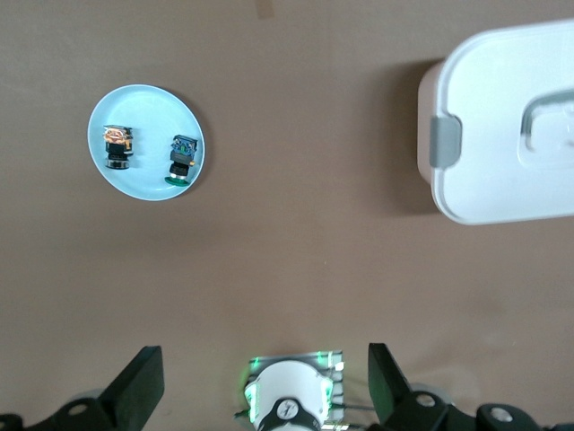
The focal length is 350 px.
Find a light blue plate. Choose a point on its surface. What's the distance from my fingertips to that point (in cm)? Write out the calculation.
Where the fingertips would meet: at (268, 350), depth ≈ 16.4 cm
Light blue plate: at (156, 116), depth ≈ 55.2 cm
Forward = object depth − fingertip depth = 55.2 − 16.4 = 38.8 cm
Right of the fingertips ≈ -20.2 cm
Down from the fingertips ≈ -22.6 cm
Straight-line distance = √(forward² + right² + down²) = √(38.8² + (-20.2)² + (-22.6)²) = 49.2 cm
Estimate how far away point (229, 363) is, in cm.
72.7
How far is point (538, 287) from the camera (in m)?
0.681
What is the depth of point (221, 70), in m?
0.532
